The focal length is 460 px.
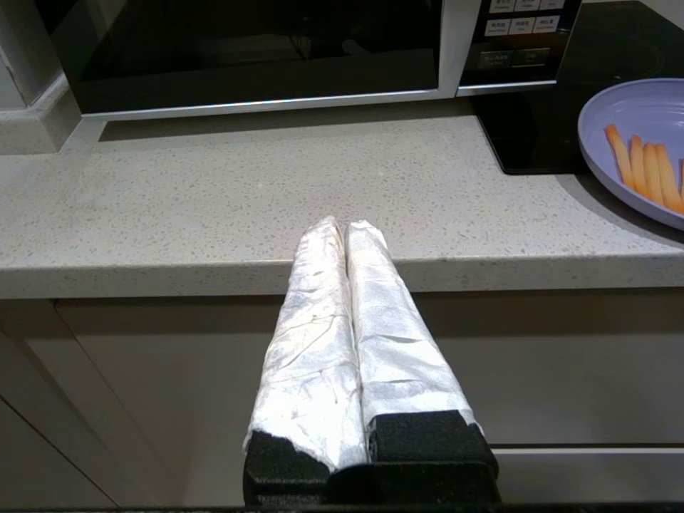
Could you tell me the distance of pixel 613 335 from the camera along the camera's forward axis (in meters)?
0.423

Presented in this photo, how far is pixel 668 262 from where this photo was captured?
1.206 feet

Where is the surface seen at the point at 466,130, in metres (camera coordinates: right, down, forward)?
(0.126, -0.130, 0.489)

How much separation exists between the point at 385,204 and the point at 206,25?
231 mm

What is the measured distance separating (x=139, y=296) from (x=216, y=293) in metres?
0.068

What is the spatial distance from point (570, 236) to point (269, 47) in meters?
0.308

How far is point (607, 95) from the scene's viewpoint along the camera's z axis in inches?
18.22

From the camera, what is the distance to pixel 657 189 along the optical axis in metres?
0.411

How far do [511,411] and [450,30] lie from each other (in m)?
0.388

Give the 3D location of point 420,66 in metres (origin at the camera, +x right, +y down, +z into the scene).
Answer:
(0.073, -0.180, 0.448)

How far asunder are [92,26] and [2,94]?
5.11 inches

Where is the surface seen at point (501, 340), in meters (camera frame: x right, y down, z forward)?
(0.143, 0.077, 0.432)

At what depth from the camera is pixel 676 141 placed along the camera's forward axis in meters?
0.453

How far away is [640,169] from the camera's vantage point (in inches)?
16.90

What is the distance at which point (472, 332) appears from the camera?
0.424 meters

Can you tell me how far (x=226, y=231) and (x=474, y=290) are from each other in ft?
0.694

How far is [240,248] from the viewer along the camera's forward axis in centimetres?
36.9

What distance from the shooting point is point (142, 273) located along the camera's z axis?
35.6 centimetres
